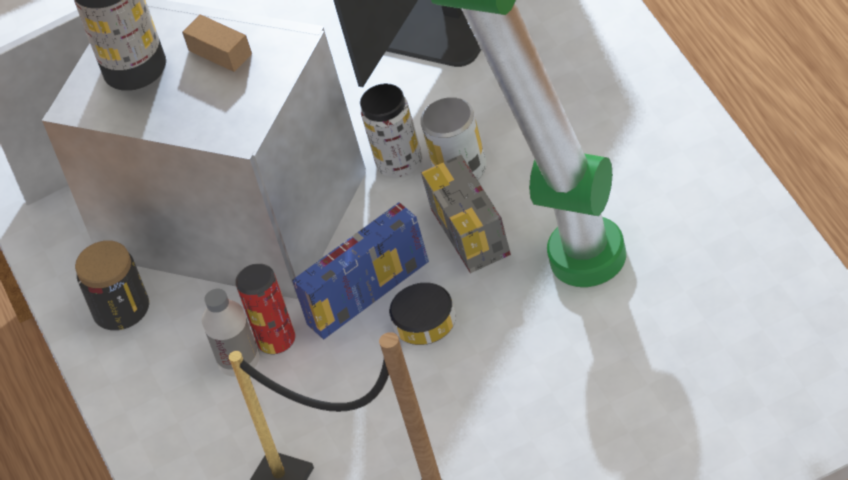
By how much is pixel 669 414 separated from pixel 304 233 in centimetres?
56.9

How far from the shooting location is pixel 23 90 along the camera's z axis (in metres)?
4.17

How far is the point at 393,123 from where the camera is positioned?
4127 millimetres

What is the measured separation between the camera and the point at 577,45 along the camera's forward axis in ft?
14.15

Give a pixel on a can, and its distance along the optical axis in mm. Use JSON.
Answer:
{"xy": [453, 133], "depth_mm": 4098}

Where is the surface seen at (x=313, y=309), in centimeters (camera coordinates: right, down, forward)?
(-14.6, 9.2, 399.7)

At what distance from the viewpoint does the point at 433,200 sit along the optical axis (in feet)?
13.46

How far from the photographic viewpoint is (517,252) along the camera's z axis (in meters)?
4.08

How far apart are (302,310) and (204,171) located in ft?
0.79

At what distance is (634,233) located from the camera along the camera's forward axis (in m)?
4.07

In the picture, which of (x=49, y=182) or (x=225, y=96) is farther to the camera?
(x=49, y=182)

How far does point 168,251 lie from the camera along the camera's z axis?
4134mm

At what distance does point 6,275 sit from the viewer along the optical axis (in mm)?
5124

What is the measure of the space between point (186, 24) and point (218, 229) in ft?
0.92

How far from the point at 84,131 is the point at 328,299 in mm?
389

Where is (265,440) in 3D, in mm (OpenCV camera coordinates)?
(-200, 253, 3829)

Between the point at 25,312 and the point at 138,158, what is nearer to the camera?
the point at 138,158

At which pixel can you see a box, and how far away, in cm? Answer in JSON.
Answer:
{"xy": [217, 42], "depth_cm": 398.7}

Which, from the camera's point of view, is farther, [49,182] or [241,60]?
[49,182]
